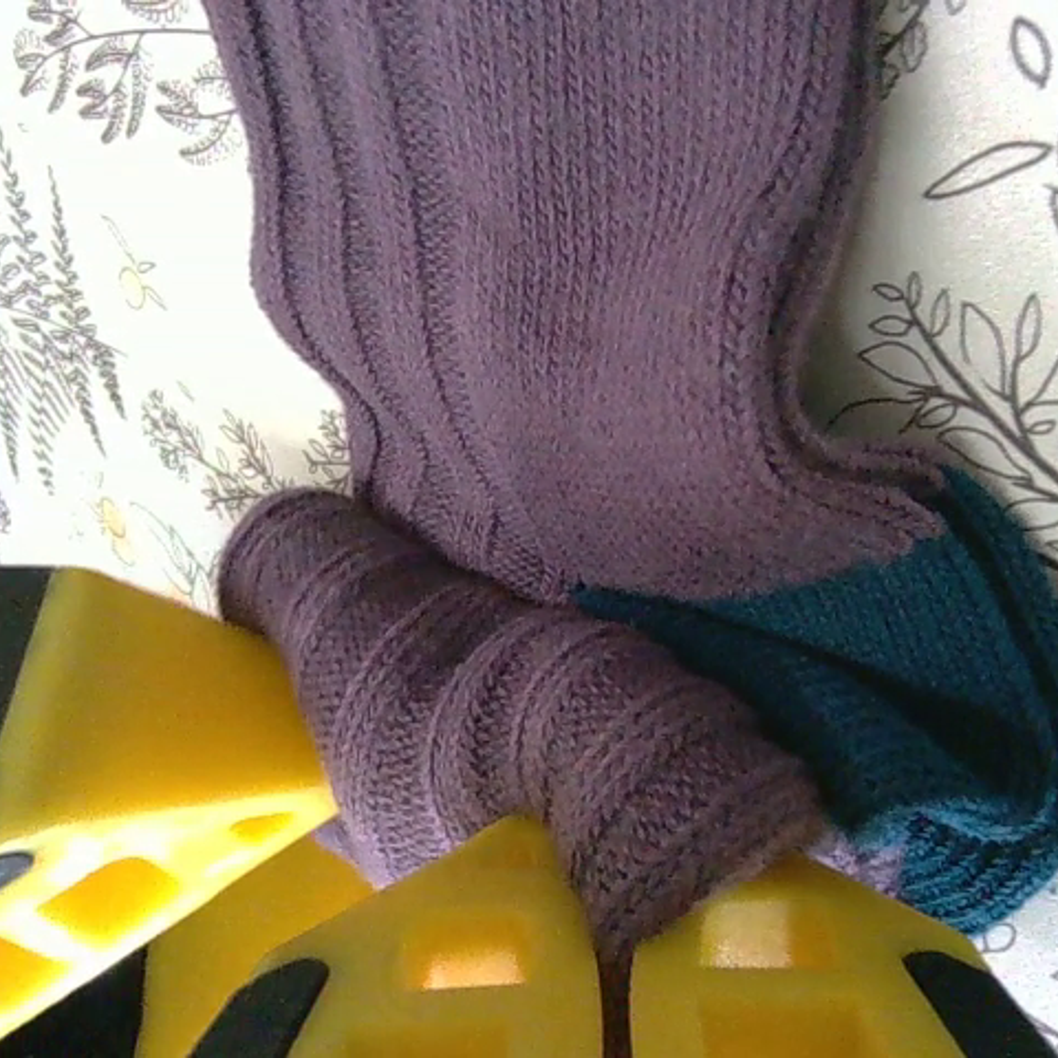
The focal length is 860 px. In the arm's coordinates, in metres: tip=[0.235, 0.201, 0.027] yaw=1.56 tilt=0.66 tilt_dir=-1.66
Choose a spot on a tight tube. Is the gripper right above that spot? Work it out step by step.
Tight tube: pixel (532, 728)
Spot straight below the gripper: (711, 762)
Gap right in the picture ≈ -0.004 m
Gap up in the picture ≈ 0.020 m
Picture right, in the arm's axes = (cos(yaw), sin(yaw)) = (cos(1.56), sin(1.56)) = (0.011, 1.000)
Picture up, in the arm's axes = (-sin(yaw), cos(yaw)) = (-1.000, 0.011)
Move = gap right · picture right + gap up · picture up = -0.004 · (0.011, 1.000) + 0.020 · (-1.000, 0.011) = (-0.020, -0.004) m
Target = tip + move = (0.235, 0.201) + (-0.020, -0.004) = (0.215, 0.197) m
Length of the move = √((-0.020)² + (-0.004)²) = 0.02040 m
Lined up (within 0.02 m)? 0.02040 ≥ 0.02, so no
